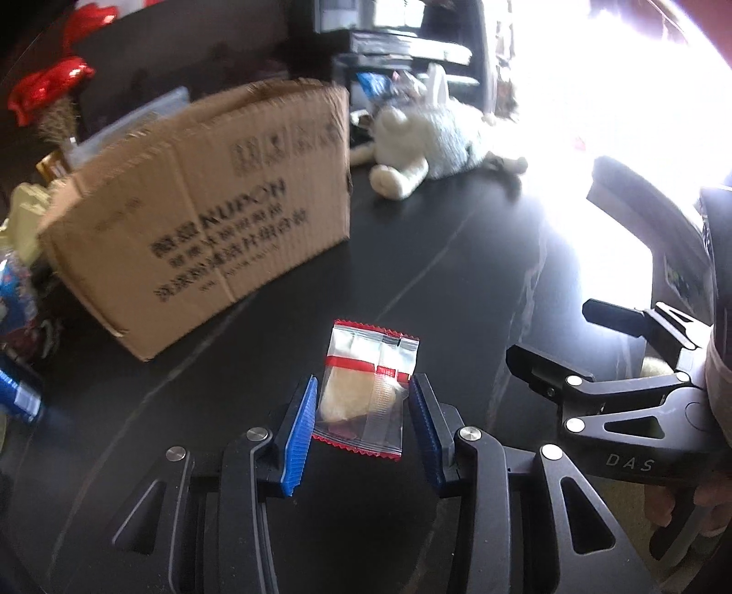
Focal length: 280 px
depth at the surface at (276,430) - 0.082 m
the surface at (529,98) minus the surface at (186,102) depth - 1.959 m
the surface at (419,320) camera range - 0.220 m
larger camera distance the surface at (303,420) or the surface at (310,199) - the surface at (310,199)
